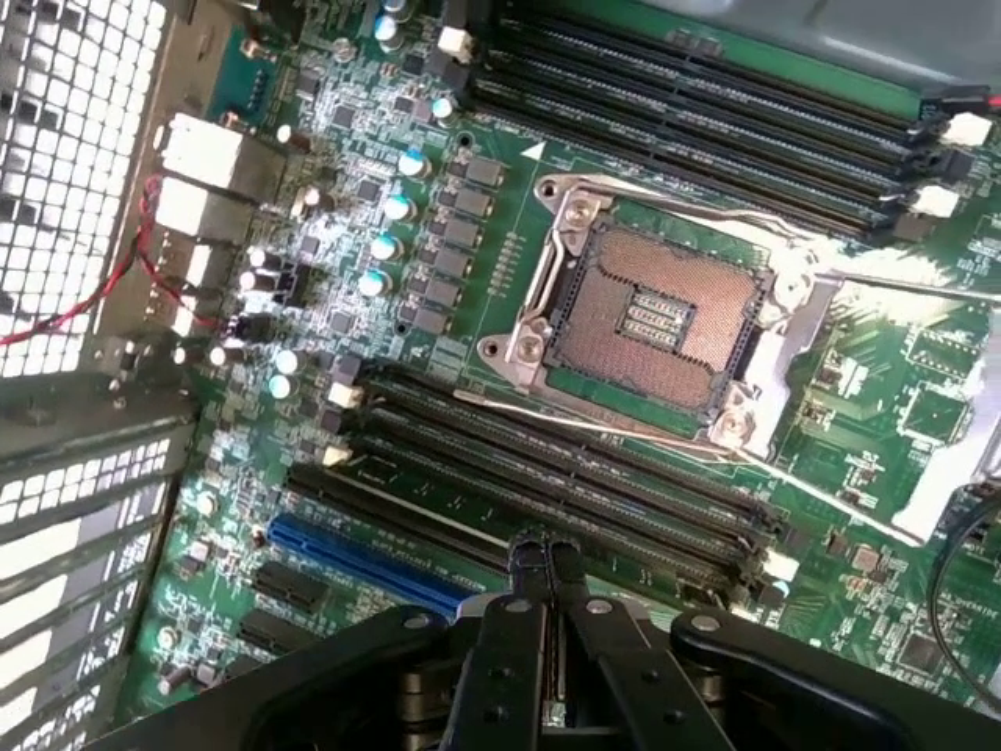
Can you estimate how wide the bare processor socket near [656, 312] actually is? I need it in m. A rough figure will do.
Maybe 0.06 metres.
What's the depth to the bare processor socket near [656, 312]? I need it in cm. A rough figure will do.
Approximately 20 centimetres.
